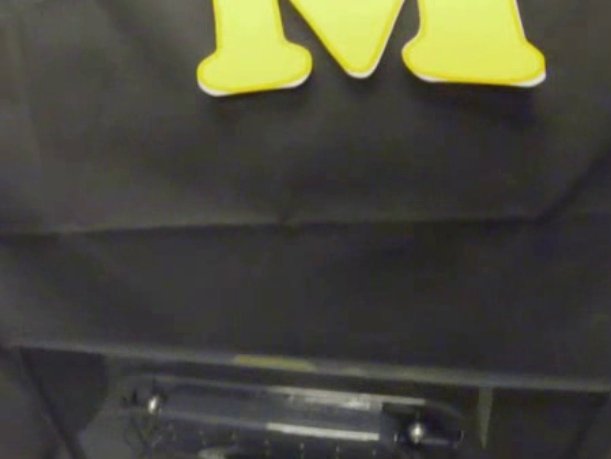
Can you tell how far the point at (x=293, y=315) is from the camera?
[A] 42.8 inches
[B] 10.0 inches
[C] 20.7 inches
[C] 20.7 inches
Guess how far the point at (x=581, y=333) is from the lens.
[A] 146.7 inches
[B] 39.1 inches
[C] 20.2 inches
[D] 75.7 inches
[C] 20.2 inches
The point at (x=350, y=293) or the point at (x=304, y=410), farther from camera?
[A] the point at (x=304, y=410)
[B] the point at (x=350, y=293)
[B] the point at (x=350, y=293)
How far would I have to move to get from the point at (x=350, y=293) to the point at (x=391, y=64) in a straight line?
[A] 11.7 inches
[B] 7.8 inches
[A] 11.7 inches
